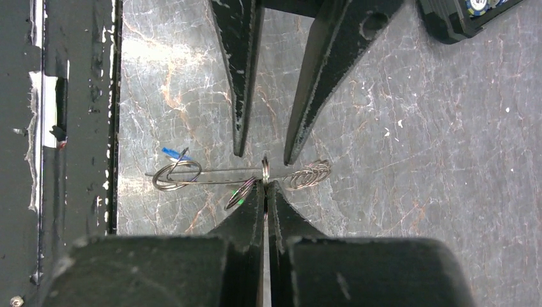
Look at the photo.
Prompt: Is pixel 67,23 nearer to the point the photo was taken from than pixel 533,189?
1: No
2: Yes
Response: 2

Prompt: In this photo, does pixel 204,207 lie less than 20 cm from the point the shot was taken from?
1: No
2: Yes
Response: 1

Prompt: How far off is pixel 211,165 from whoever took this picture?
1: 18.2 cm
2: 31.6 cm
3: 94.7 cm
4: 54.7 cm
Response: 2

